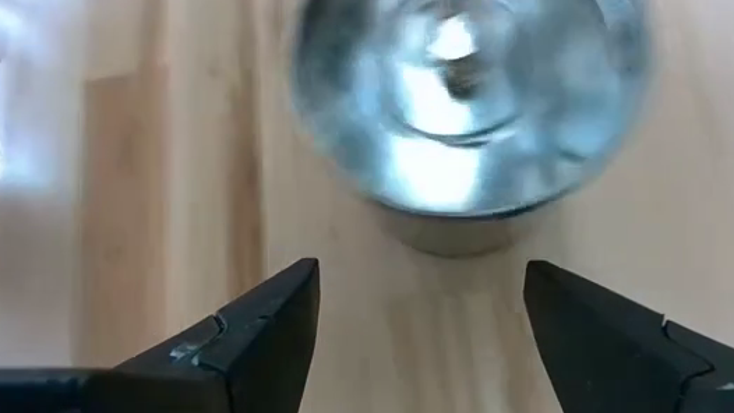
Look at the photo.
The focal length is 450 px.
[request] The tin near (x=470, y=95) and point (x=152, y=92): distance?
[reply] 180 mm
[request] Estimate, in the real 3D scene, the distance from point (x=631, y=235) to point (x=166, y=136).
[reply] 205 mm
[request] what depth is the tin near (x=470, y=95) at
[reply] 97 mm
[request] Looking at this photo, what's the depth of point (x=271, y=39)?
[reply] 216 mm
